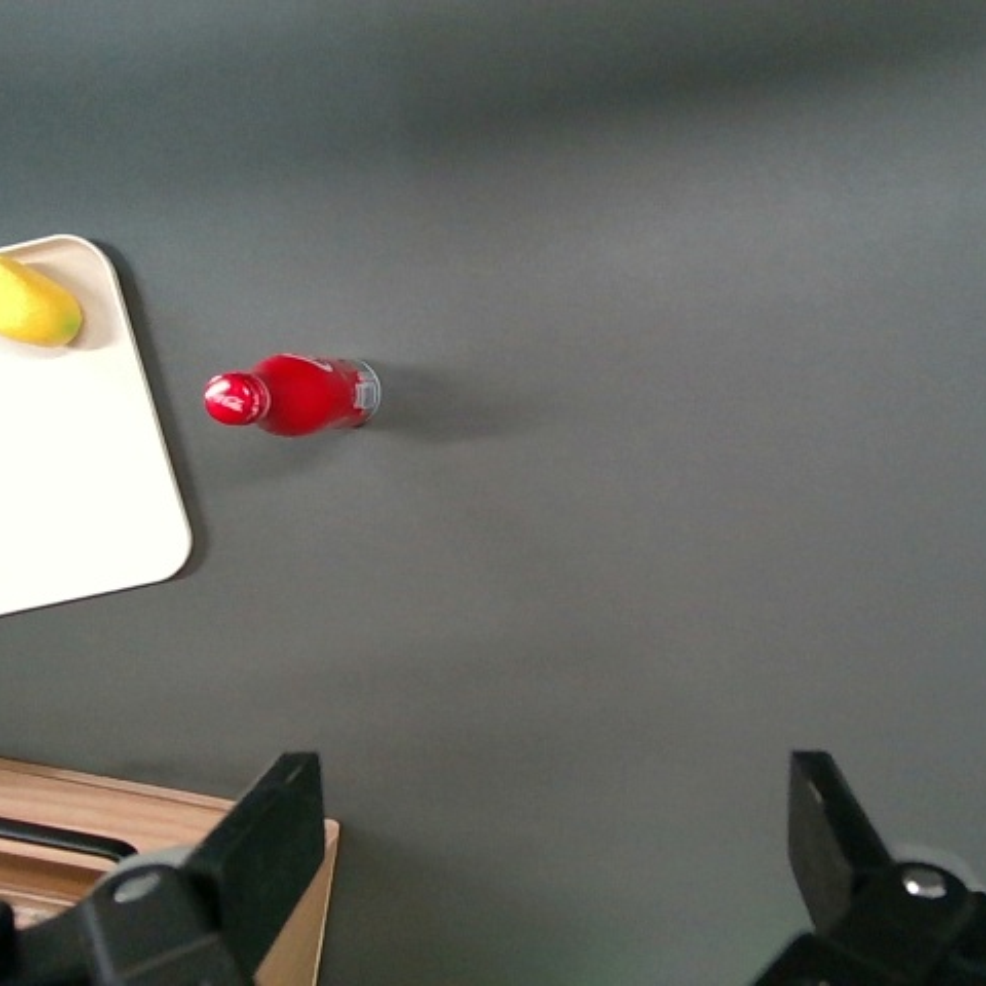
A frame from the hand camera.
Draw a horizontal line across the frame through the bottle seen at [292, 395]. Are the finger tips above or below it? Below.
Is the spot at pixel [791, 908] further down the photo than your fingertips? Yes.
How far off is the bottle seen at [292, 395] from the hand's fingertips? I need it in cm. Roughly 37.3 cm.
